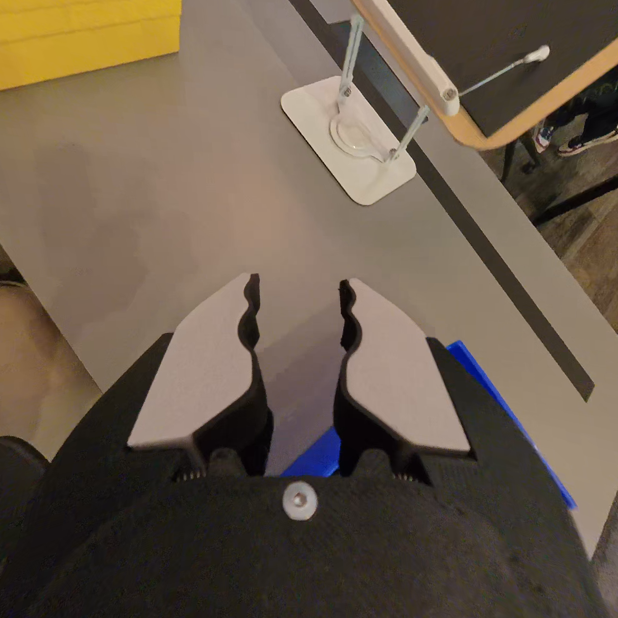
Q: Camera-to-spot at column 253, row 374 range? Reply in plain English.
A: The spot at column 253, row 374 lies at roughly 7.7 centimetres from the camera.
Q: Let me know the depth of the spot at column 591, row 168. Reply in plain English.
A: Seen from the camera, the spot at column 591, row 168 lies at a depth of 219.8 centimetres.
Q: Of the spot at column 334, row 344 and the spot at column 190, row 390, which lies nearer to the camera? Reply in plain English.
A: Comparing the spot at column 334, row 344 and the spot at column 190, row 390, the smaller distance from the camera belongs to the spot at column 190, row 390.
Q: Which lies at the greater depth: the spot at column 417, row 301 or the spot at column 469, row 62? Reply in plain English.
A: Of the spot at column 417, row 301 and the spot at column 469, row 62, the one with the larger depth is the spot at column 417, row 301.
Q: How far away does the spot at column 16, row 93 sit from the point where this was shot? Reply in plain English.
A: The camera sees the spot at column 16, row 93 at a depth of 32.2 centimetres.
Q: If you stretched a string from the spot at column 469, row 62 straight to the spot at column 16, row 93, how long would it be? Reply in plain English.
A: From the spot at column 469, row 62 to the spot at column 16, row 93 it is 51.4 centimetres.
